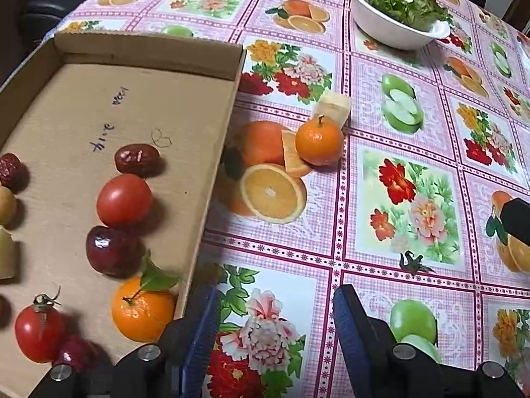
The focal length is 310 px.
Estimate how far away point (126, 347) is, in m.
0.15
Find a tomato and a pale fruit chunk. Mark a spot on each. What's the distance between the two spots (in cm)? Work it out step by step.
Tomato: at (125, 199), depth: about 16.1 cm
Pale fruit chunk: at (334, 109), depth: about 23.2 cm
Gap in the image plane: about 15.1 cm
Depth gap = 23.2 - 16.1 = 7.1 cm
Distance = sqrt(gap in the image plane^2 + depth gap^2) = sqrt(15.1^2 + 7.1^2) = 16.7 cm
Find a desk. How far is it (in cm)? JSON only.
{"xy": [412, 285], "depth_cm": 20.1}
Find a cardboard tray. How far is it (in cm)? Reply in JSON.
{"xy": [151, 53], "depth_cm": 24.0}
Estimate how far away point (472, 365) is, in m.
0.18
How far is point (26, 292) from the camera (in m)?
0.15
